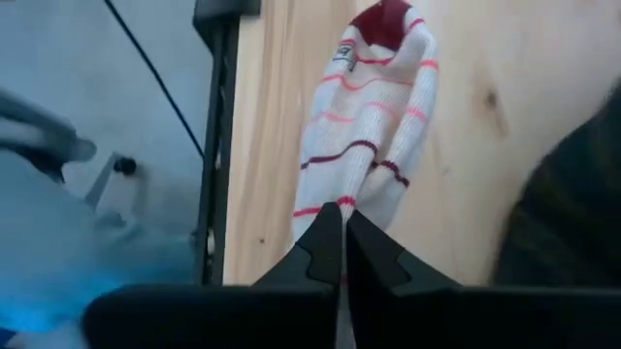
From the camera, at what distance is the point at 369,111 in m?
0.128

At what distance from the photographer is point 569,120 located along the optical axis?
199 millimetres

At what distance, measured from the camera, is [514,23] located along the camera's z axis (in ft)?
0.744

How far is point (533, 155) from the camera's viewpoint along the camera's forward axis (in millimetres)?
195

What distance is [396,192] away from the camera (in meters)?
0.116

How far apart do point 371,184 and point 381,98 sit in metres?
0.042

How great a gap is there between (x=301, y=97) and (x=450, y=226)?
5.24 inches

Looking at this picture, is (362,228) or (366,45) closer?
(362,228)

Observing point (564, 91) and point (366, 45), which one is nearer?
point (366, 45)

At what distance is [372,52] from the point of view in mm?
146

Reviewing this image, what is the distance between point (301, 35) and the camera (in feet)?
0.814

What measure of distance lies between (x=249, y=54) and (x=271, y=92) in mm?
41

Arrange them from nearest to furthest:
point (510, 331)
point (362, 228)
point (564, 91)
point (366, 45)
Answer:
point (510, 331)
point (362, 228)
point (366, 45)
point (564, 91)

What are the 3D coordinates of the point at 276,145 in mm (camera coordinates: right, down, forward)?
(-23, -21, 220)

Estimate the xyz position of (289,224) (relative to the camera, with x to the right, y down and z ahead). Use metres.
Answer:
(-0.013, 0.031, 0.201)

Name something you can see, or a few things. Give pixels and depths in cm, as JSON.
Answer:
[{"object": "striped sock", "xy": [374, 127], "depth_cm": 12.2}]

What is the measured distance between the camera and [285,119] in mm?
226

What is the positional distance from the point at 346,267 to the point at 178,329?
6.1 cm
